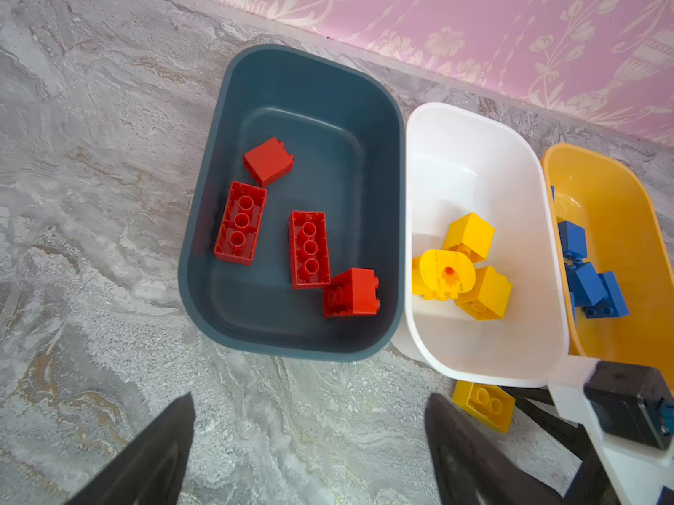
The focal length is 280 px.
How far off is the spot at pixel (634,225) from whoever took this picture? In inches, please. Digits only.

14.9

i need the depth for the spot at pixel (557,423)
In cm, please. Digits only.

28.1

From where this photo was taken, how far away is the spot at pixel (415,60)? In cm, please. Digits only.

41.8

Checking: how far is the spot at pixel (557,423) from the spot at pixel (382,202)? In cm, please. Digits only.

24.5

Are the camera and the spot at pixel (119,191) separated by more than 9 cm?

Yes

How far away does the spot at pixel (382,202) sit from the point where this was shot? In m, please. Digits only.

0.274

